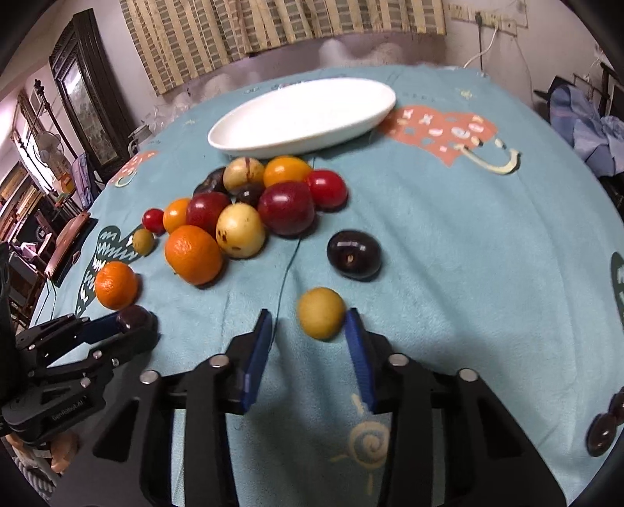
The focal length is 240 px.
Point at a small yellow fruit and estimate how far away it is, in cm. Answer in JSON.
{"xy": [321, 309], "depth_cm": 11.4}
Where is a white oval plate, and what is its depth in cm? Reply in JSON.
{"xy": [297, 118], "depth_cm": 30.5}
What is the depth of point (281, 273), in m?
0.154
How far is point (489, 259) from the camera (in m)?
0.118
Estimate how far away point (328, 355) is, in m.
0.115
